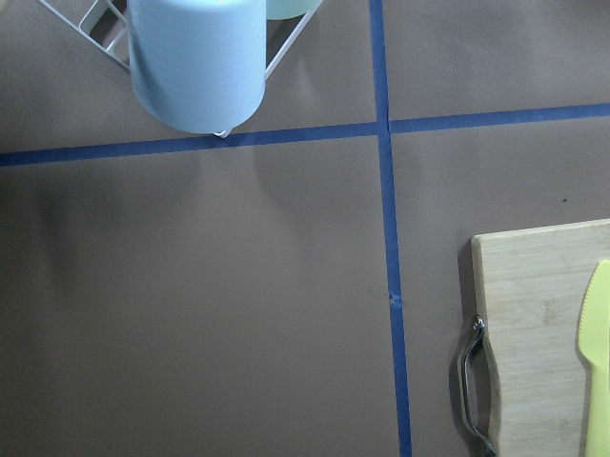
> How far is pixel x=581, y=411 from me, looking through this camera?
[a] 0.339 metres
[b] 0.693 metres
[a] 0.339 metres
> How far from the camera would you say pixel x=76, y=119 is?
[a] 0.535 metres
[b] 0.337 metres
[b] 0.337 metres
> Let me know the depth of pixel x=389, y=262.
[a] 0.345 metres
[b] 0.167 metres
[a] 0.345 metres
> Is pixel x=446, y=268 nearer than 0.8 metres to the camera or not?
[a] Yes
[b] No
[a] Yes
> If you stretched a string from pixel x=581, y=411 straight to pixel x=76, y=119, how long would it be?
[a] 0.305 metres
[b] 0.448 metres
[b] 0.448 metres
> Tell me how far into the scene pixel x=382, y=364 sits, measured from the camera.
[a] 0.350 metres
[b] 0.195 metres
[a] 0.350 metres
